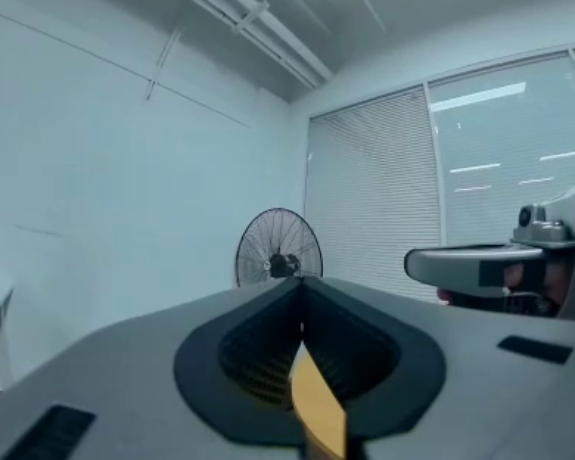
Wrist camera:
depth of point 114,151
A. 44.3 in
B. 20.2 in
A. 44.3 in
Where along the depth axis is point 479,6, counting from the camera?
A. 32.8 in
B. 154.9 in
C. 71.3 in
A. 32.8 in
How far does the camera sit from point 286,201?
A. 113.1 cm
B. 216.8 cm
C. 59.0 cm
B. 216.8 cm
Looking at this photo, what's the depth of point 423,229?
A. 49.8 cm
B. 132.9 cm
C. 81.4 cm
B. 132.9 cm
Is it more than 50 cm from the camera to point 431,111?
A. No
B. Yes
B. Yes
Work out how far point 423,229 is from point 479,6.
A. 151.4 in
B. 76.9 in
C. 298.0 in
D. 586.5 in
B. 76.9 in
